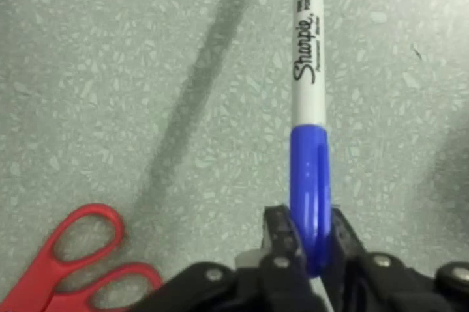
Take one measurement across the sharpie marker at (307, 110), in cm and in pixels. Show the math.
Actual size: about 1.1 cm
Opposite edges: (292, 110), (325, 110)
Apparent size = 325 - 292 = 33 px
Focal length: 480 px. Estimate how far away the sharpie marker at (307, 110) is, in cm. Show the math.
Distance = focal length * actual size / apparent size = 480 * 1.1 / 33 = 16.0 cm
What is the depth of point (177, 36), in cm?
24.2
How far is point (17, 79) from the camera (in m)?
0.25
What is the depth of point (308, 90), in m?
0.17
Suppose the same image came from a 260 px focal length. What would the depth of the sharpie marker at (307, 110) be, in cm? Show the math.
Distance = focal length * actual size / apparent size = 260 * 1.1 / 33 = 8.7 cm
